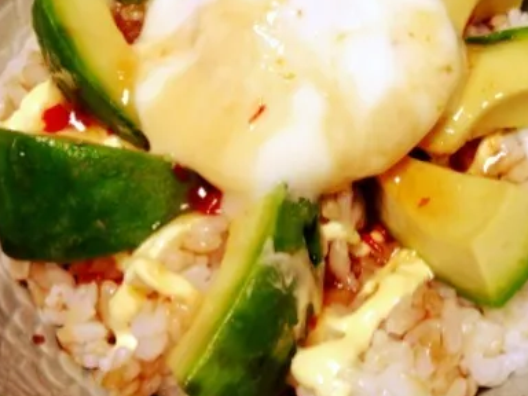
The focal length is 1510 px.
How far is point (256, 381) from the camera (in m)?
0.284
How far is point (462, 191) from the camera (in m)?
0.304
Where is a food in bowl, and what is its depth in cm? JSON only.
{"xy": [289, 164], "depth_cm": 30.0}
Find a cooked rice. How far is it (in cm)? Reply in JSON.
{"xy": [398, 352], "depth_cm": 29.5}
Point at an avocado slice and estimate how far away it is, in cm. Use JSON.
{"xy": [253, 312], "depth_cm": 27.9}
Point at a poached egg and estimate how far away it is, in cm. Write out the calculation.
Position in the image: (293, 62)
Edge pixels: (136, 79), (461, 46)
Apparent size = √((461 - 136)² + (79 - 46)²) = 327 px
True size ≈ 6.7 cm
Depth = focal length × true size / apparent size = 1510 × 6.7 / 327 = 30.9 cm
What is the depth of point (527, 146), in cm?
32.8
